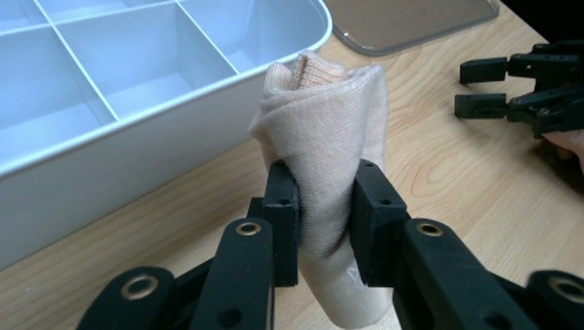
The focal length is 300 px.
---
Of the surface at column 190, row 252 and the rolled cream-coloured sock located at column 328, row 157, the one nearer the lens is the rolled cream-coloured sock located at column 328, row 157.
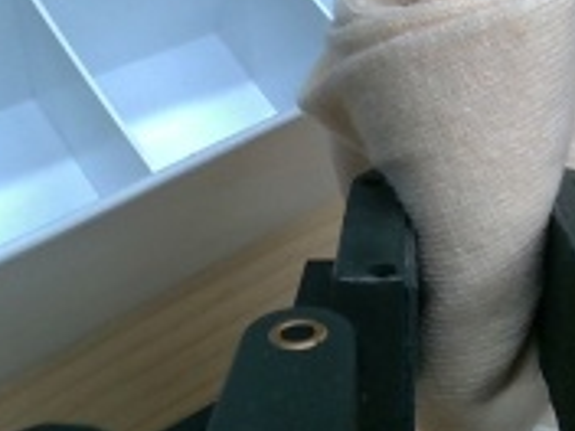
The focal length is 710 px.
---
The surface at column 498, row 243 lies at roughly 0.085m from the camera.
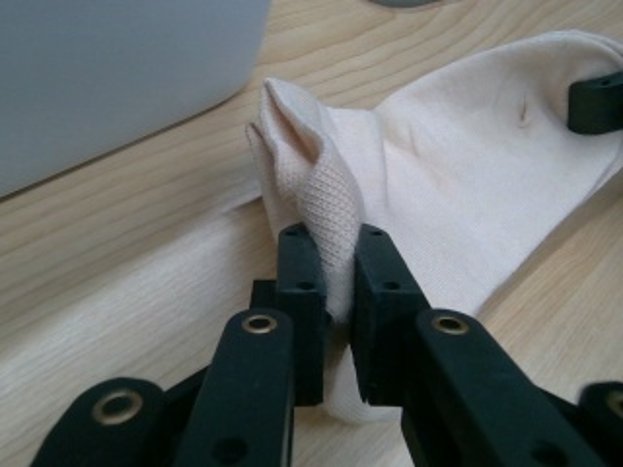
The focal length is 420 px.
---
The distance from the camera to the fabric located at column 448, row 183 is 0.169m.
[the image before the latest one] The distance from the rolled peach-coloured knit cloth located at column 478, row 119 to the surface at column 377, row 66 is 0.013m.
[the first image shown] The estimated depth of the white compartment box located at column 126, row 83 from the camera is 0.187m.
